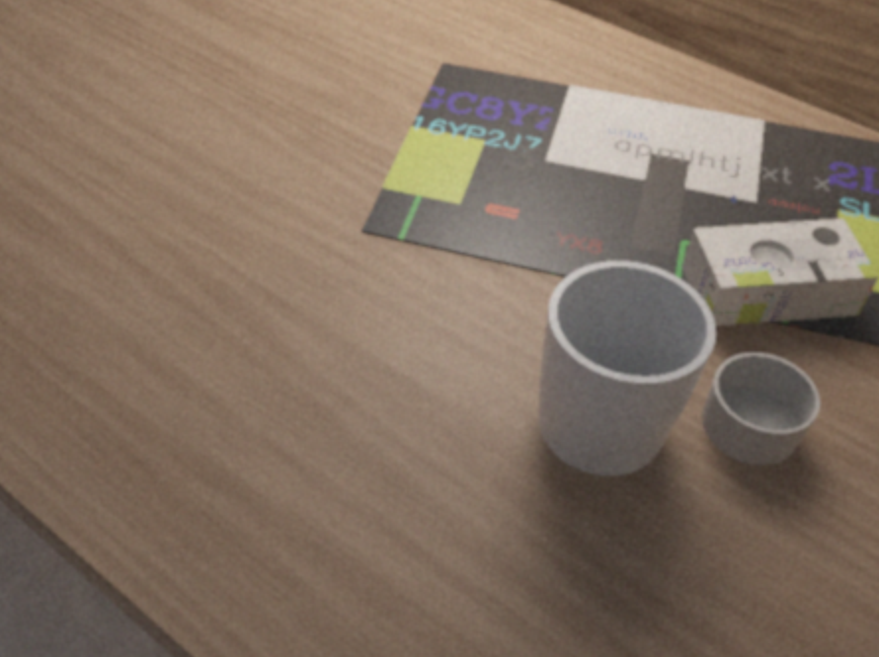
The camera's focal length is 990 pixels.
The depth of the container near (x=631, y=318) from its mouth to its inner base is 94 mm.
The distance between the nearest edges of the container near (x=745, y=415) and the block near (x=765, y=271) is 51 mm.
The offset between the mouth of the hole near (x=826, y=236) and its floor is 11 mm.
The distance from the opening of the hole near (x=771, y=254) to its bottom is 6 mm.
